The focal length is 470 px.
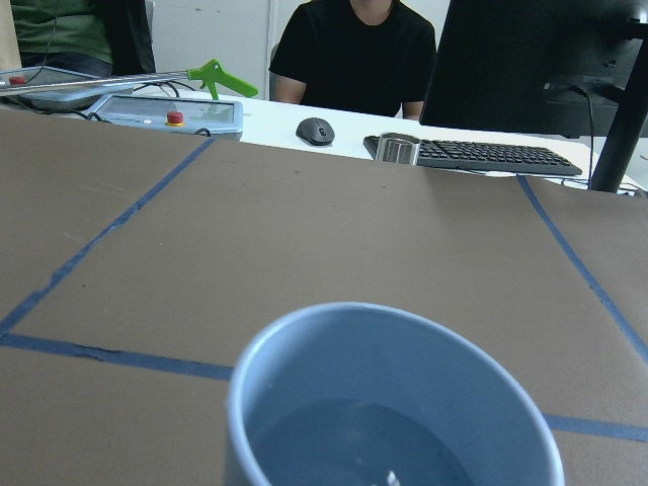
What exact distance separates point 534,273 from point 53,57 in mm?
1492

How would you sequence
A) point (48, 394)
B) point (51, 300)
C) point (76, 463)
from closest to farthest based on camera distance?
point (76, 463)
point (48, 394)
point (51, 300)

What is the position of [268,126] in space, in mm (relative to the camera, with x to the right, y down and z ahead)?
(-127, -260, 1054)

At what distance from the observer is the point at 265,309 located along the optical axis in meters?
0.311

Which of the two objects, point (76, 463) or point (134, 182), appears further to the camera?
point (134, 182)

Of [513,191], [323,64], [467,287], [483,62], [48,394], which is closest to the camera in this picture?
[48,394]

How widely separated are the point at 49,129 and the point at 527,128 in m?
0.647

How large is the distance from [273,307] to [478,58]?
1.575ft

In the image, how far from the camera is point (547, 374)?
0.285 meters

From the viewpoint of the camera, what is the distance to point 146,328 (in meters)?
0.282

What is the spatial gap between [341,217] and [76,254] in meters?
0.227

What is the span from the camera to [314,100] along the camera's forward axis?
143.3 cm

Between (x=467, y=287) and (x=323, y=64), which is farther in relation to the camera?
(x=323, y=64)

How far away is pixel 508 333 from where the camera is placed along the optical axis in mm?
317

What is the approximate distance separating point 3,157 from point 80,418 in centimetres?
38.4

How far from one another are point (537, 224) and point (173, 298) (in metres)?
0.369

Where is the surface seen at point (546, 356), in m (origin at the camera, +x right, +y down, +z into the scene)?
(0.141, 0.074, 0.299)

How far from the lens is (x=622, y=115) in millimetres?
641

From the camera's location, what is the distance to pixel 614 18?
624 millimetres

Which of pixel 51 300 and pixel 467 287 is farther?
pixel 467 287

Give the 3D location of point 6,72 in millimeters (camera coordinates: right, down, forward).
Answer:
(-741, -393, 1082)

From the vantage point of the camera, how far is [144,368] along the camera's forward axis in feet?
0.832

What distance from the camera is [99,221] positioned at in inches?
15.38
